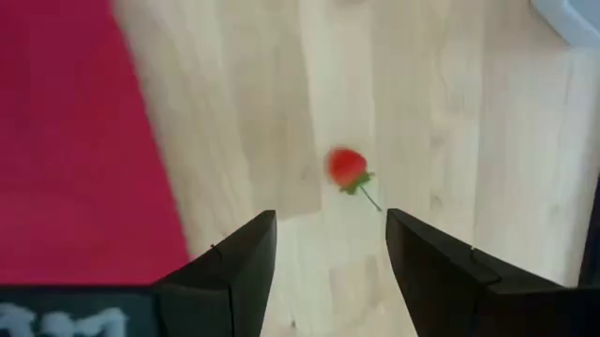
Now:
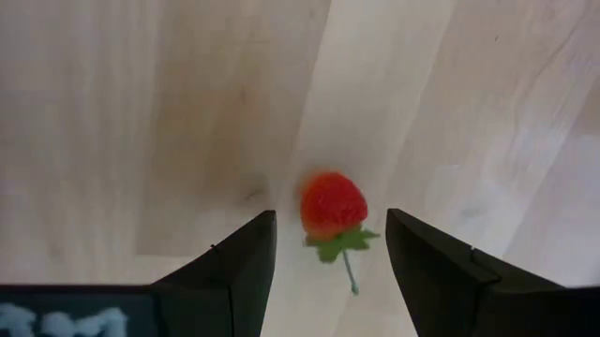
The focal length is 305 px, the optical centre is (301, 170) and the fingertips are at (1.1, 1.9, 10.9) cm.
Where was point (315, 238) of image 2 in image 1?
[344, 185]
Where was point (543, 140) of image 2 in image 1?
[467, 76]
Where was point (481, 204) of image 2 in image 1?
[443, 134]
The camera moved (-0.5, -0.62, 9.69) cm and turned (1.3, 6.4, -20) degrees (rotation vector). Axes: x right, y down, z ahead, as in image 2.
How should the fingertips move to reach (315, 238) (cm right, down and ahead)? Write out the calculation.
Match in image 1: (344, 185)
Lens distortion: small
Corrected for the turn = (344, 185) rotated by (-1.3, -6.4, 20) degrees = (302, 200)
Shift in y = 200 - 238 = -38 px
Pixels from centre = 200 - 170 = 30 px
Depth = (focal length · move down - pixels from centre · move ahead) / shift = (305 · (-0.62) - 30 · 9.69) / (-38) = (-189.1 - 290.7) / (-38) = -479.8 / (-38) = 12.6 cm
Right of the camera = (x - centre x) · depth / focal length = (315 - 301) · 12.6 / 305 = 0.6 cm
Down from the camera = (y - centre y) · depth / focal length = (238 - 170) · 12.6 / 305 = 2.8 cm
Offset = (right, down, depth) - fingertips = (0.6, 2.8, 12.6) - (1.1, 1.9, 10.9) = (-0.5, 0.9, 1.7) cm
Is that point where the fingertips would close? maybe
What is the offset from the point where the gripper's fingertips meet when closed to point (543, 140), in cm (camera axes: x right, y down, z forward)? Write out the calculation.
Match in image 1: (467, 76)
Lens distortion: small
Corrected for the turn = (467, 76) rotated by (-1.3, -6.4, 20) degrees = (444, 141)
Shift in x = 444 - 543 = -99 px
Pixels from centre = 444 - 301 = 143 px
Depth = (focal length · move right - pixels from centre · move ahead) / shift = (305 · (-0.5) - 143 · 9.69) / (-99) = (-152.5 - 1385.67) / (-99) = -1538.17 / (-99) = 15.5 cm
Right of the camera ≈ 12.5 cm
Down from the camera ≈ -1.5 cm
Offset = (right, down, depth) - fingertips = (12.5, -1.5, 15.5) - (1.1, 1.9, 10.9) = (11.4, -3.4, 4.6) cm
Is that point where the fingertips would close? no
